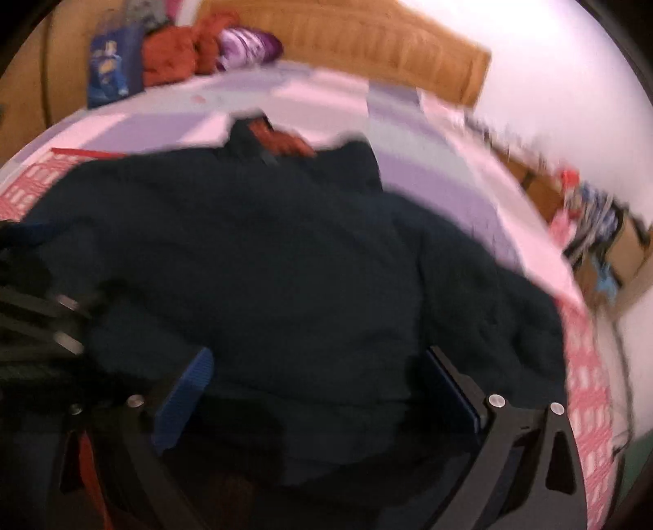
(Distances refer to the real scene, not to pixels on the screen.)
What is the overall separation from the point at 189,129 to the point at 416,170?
472 millimetres

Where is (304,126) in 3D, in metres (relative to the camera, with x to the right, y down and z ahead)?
(-0.037, -0.325, 0.479)

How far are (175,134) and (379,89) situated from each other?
134.5 cm

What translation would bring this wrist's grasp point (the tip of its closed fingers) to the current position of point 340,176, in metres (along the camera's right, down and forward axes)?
(0.020, -0.145, 0.130)

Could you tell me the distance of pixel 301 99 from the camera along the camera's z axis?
2.120 ft

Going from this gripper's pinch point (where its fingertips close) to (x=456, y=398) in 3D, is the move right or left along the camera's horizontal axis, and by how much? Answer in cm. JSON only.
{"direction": "right", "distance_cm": 5.0}

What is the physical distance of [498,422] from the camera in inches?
2.10

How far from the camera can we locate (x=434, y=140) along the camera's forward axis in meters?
0.68

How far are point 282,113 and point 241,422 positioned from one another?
2.092ft

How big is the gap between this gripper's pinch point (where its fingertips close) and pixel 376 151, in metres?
0.45

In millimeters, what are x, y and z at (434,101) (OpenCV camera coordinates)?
(730, -1119, 1202)

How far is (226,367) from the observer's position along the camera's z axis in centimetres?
10.5

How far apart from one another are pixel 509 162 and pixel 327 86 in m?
1.21

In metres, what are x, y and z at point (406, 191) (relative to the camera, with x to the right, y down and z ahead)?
(0.139, -0.138, 0.378)

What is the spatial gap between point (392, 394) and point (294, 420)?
46 millimetres

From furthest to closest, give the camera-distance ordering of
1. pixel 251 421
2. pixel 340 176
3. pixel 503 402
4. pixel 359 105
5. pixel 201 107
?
1. pixel 359 105
2. pixel 201 107
3. pixel 340 176
4. pixel 251 421
5. pixel 503 402

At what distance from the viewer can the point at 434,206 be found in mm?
371

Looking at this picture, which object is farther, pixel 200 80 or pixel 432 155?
pixel 200 80

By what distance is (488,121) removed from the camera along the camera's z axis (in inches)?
47.50

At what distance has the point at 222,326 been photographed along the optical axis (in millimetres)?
111

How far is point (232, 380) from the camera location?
0.338 ft

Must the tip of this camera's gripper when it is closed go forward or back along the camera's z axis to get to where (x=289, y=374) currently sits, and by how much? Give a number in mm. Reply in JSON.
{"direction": "back", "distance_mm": 25}

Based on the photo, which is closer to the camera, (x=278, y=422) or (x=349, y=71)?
(x=278, y=422)

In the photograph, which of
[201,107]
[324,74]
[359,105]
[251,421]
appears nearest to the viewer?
[251,421]

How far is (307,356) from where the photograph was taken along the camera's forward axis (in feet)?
0.36

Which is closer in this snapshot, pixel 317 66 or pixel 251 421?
pixel 251 421
